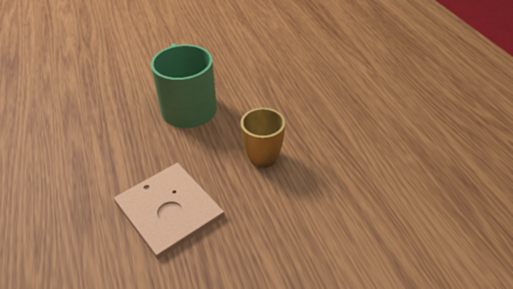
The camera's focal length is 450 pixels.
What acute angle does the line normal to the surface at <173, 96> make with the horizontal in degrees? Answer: 0
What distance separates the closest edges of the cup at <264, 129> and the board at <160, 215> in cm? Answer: 6.6
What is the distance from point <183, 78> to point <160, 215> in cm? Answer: 16.3
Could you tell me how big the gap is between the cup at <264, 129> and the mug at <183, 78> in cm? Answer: 7.3
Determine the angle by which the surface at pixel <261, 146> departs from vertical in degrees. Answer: 3
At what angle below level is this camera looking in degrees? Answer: 45
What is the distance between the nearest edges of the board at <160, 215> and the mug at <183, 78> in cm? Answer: 6.8
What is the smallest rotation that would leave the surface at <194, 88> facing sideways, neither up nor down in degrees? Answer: 0
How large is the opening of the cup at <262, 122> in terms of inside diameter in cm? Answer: 4.4
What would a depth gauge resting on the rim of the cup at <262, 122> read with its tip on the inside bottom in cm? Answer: 5.1
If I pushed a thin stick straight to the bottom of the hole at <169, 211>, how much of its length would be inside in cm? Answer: 0.3
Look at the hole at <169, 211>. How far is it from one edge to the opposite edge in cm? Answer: 2.7
